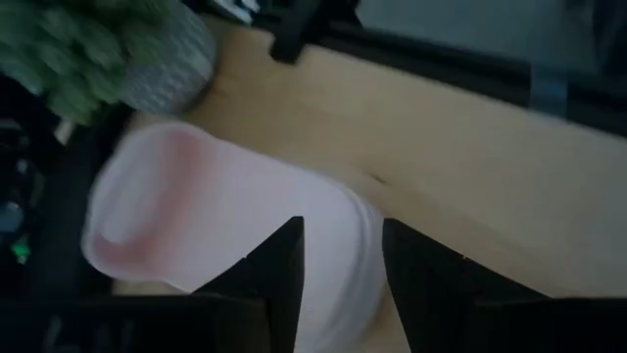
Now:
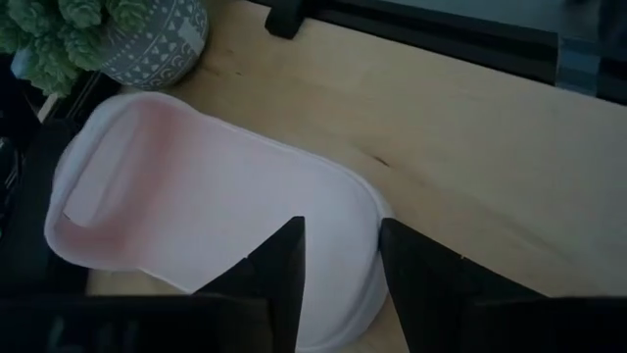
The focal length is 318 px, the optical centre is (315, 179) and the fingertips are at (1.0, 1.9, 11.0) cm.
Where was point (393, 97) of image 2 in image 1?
[390, 120]
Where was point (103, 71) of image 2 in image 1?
[121, 99]
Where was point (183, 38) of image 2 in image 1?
[195, 68]
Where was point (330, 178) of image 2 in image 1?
[332, 196]
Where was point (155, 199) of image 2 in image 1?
[174, 218]
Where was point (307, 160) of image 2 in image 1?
[311, 180]
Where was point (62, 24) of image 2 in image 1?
[89, 66]
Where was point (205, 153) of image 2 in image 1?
[218, 175]
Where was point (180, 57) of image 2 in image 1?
[192, 84]
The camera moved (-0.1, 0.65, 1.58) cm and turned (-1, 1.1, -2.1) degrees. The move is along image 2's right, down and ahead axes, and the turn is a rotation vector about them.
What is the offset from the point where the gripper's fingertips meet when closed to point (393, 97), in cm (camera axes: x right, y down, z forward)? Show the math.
Same point in image 1: (390, 120)
Lens distortion: small
Without the rotation = (390, 120) rotated by (1, -1.1, 2.1) degrees = (386, 117)
Parallax in y = 117 − 97 = 20 px
Pixels from centre = 117 − 179 = -62 px
Depth = (focal length × move down − pixels from centre × move ahead) ÷ parallax = (318 × 0.65 − (-62) × 1.58) ÷ 20 = (206.7 − (-97.96)) ÷ 20 = 304.66 ÷ 20 = 15.2 cm
Right of the camera = (x − centre x) × depth ÷ focal length = (393 − 315) × 15.2 ÷ 318 = 3.7 cm
Down from the camera = (y − centre y) × depth ÷ focal length = (97 − 179) × 15.2 ÷ 318 = -3.9 cm
Offset = (right, down, depth) − fingertips = (3.7, -3.9, 15.2) − (1.0, 1.9, 11.0) = (2.7, -5.8, 4.2) cm
Is that point where the fingertips would close? no
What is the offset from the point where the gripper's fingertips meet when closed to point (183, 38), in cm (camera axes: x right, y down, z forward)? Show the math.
Same point in image 1: (195, 68)
Lens distortion: small
Without the rotation = (195, 68) rotated by (1, -1.1, 2.1) degrees = (191, 56)
Parallax in y = 56 − 38 = 18 px
Pixels from centre = 56 − 179 = -123 px
Depth = (focal length × move down − pixels from centre × move ahead) ÷ parallax = (318 × 0.65 − (-123) × 1.58) ÷ 18 = (206.7 − (-194.34)) ÷ 18 = 401.04 ÷ 18 = 22.3 cm
Right of the camera ≈ -9.4 cm
Down from the camera ≈ -10.0 cm
Offset = (right, down, depth) − fingertips = (-9.4, -10.0, 22.3) − (1.0, 1.9, 11.0) = (-10.4, -11.9, 11.3) cm
Is that point where the fingertips would close? no
